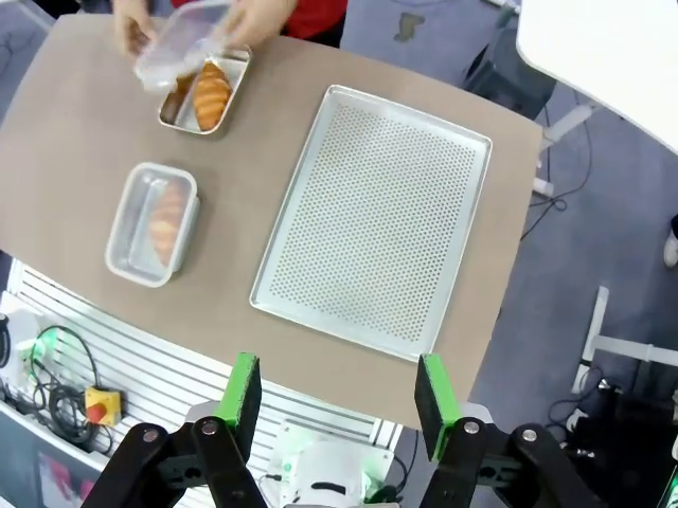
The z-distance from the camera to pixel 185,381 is 0.74 meters.
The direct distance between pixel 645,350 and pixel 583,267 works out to 0.55 meters.
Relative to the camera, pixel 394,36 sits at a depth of 1.59 meters.
